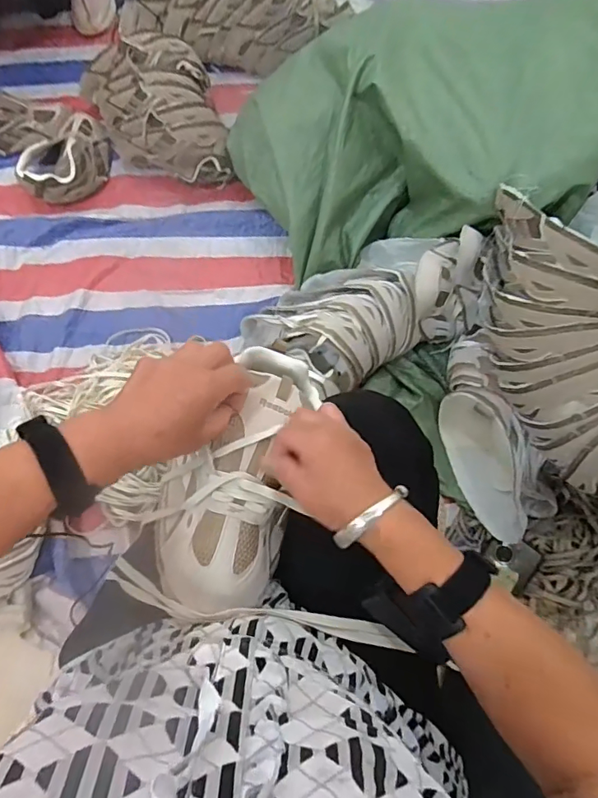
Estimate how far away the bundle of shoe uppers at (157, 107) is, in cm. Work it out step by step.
Edge pixels: (93, 61), (233, 177)
Actual size ≈ 37.8 cm
Apparent size = sqrt((233 - 93)^2 + (177 - 61)^2) = 182 px
Focal length ≈ 480 px
Depth = focal length * actual size / apparent size = 480 * 37.8 / 182 = 99.7 cm
